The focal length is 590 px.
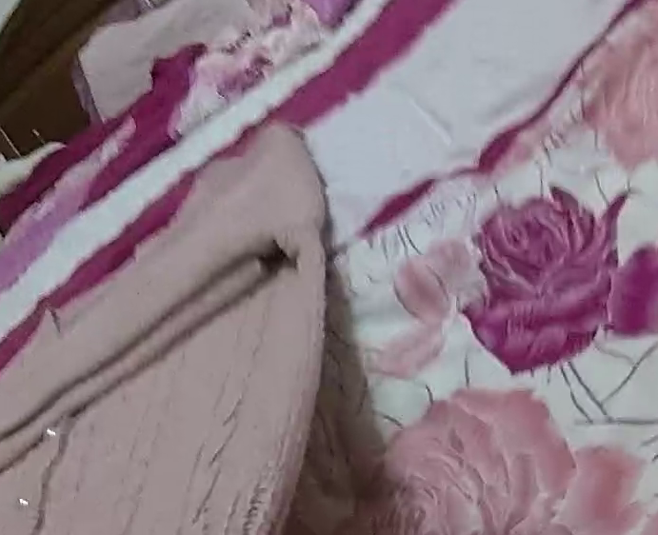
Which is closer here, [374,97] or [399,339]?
[399,339]

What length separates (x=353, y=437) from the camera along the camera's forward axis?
219mm

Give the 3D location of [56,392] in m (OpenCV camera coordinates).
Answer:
(-0.205, 0.089, 0.400)

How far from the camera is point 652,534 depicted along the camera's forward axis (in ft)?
0.424

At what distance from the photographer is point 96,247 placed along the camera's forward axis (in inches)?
27.96

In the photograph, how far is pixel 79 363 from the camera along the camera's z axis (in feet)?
1.341

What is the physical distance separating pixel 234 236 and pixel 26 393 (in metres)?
0.239

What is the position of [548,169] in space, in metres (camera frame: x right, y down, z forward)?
(0.107, -0.052, 0.270)

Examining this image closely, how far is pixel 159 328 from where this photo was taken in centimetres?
37.1

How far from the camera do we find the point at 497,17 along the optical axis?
1.331 feet

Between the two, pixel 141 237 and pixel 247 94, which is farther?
pixel 247 94

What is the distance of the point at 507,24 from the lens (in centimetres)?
39.0

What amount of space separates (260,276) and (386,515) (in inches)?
7.38

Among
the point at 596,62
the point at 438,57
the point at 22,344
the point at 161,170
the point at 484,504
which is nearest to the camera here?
the point at 484,504

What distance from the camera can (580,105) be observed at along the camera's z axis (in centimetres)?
28.2

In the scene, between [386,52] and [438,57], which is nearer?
[438,57]

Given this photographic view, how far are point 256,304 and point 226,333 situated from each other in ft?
0.080

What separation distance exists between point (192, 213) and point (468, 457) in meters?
0.344

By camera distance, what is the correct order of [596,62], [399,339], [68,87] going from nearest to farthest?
1. [399,339]
2. [596,62]
3. [68,87]

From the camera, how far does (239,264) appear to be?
35.9cm

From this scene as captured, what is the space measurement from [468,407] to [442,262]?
80 mm

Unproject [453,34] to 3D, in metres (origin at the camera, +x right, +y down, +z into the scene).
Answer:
(0.105, -0.191, 0.441)

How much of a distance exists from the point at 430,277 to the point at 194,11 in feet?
5.420
